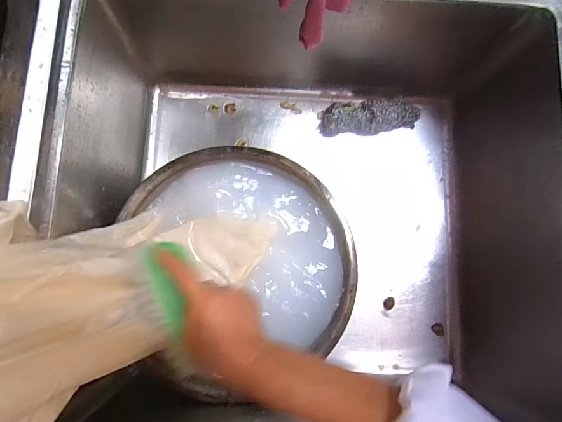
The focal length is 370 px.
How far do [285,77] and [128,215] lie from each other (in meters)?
0.36

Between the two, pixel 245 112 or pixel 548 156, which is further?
pixel 245 112

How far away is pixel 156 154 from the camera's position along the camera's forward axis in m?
0.64

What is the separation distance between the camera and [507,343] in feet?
1.71

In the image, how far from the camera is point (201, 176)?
0.54m

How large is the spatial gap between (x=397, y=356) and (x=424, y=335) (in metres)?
0.06

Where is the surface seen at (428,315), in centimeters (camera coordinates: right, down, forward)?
(25.0, 17.7, 62.0)

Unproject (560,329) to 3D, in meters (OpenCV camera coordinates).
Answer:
(0.316, 0.134, 0.414)

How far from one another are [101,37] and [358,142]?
0.44 meters

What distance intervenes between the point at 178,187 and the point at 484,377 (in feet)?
1.82

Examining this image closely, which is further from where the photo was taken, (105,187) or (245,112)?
(245,112)

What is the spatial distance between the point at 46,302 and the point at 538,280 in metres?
0.54

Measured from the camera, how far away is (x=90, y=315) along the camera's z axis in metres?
0.35

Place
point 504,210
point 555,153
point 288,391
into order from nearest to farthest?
point 288,391, point 555,153, point 504,210

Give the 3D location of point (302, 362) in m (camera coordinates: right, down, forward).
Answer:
(0.017, 0.124, 0.300)

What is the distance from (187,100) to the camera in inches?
25.90

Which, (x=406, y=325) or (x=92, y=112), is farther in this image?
(x=406, y=325)

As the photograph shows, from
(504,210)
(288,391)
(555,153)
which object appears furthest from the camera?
(504,210)

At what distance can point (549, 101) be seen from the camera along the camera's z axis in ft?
1.45

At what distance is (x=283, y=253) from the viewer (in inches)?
20.87

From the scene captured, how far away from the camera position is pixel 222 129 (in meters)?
0.66

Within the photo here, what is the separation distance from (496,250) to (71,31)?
63.4 centimetres

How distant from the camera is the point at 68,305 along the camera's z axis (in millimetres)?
321
